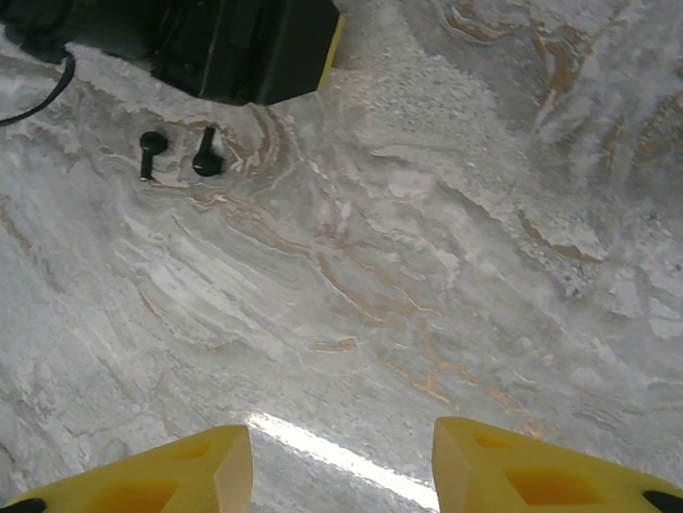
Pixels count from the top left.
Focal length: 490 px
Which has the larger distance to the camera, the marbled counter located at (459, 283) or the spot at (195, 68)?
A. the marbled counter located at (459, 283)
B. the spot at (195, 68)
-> A.
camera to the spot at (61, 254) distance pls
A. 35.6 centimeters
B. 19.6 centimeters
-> A.
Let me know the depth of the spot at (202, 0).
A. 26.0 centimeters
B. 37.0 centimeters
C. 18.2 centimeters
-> C.
